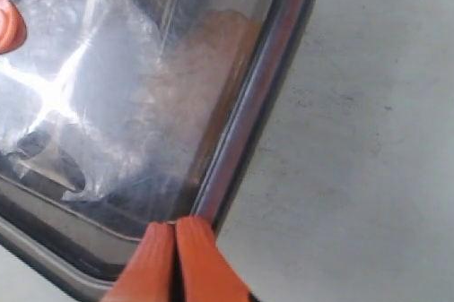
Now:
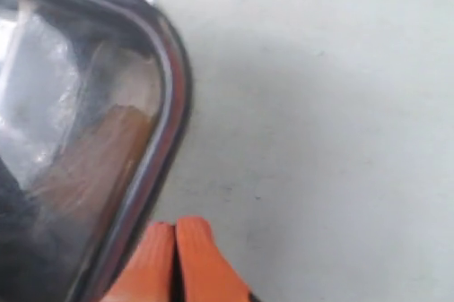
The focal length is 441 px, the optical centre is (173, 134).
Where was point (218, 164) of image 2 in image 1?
[339, 71]
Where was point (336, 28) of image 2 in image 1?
out of view
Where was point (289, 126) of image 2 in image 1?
[432, 23]
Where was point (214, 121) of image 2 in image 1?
[336, 22]
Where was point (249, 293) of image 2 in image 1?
on the gripper
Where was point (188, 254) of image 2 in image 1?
on the gripper
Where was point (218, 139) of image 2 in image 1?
[340, 42]
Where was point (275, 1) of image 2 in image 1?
out of view
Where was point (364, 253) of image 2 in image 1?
out of view
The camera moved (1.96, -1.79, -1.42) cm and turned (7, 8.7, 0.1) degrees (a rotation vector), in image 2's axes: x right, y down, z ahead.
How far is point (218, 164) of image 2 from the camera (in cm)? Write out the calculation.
Same point in image 1: (339, 71)
Lens distortion: small
Without the rotation = (339, 71) rotated by (-7, -8.7, -0.1) degrees = (265, 127)
Parallax in x = 265 - 218 = 47 px
Pixels from centre = 265 - 173 = 92 px
Depth = (focal length * move right - pixels from centre * move ahead) / parallax = (441 * 1.96 - 92 * (-1.42)) / 47 = (864.36 - (-130.64)) / 47 = 995 / 47 = 21.2 cm
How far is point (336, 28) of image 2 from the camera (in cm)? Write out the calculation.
Same point in image 1: out of view, so can't triangulate
Estimated depth: about 20.9 cm
